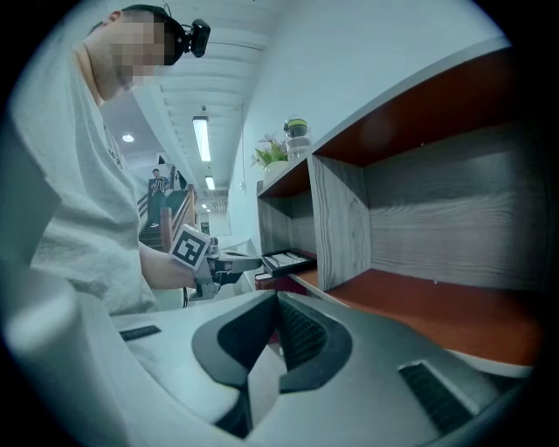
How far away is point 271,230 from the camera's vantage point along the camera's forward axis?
0.467 meters

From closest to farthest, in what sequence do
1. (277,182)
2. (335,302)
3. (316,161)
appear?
1. (335,302)
2. (316,161)
3. (277,182)

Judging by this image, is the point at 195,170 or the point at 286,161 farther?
the point at 195,170

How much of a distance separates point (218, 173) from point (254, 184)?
116.59 inches

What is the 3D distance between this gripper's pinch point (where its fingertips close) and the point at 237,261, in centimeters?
17.8

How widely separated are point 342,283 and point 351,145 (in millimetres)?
205

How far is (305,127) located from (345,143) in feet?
0.682

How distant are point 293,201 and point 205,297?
1.292 feet

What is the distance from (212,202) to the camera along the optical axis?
3884 mm

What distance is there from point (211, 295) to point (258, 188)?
35.4 centimetres

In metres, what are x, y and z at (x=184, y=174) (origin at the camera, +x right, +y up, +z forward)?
(-2.370, 1.186, 2.739)

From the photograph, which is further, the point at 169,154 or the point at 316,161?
the point at 169,154

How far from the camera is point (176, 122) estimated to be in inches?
55.37

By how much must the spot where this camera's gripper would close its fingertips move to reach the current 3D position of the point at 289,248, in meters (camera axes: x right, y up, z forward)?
(0.042, -0.048, 0.386)

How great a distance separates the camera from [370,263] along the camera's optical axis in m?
0.220

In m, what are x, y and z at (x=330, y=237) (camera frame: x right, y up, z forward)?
(0.072, -0.023, 0.179)

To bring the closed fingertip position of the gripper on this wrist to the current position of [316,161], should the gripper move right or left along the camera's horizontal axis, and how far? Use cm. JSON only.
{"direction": "right", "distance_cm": 5.9}

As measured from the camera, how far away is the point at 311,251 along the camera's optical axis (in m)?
0.396

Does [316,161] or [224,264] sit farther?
[224,264]

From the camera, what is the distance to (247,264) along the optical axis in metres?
0.277

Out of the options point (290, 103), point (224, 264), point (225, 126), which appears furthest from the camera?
point (225, 126)

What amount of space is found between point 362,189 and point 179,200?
3695 mm

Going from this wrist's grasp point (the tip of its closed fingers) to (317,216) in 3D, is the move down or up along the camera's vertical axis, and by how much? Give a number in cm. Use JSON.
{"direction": "up", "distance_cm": 6.0}

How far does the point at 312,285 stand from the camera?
0.195 m

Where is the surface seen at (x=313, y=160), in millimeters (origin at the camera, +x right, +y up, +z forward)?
(47, 88, 174)

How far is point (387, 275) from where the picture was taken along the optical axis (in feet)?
0.579

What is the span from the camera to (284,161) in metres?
0.365
